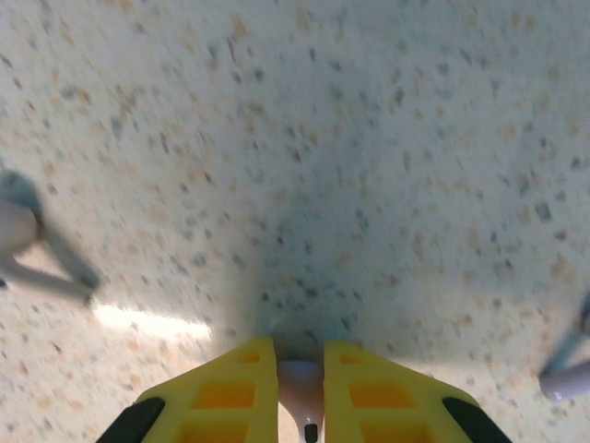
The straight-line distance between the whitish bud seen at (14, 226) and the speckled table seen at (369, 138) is 3.3 in.
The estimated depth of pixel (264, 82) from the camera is 3.0 in.
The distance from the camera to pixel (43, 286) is 3.2 in.
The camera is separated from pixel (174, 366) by 3.8 in.
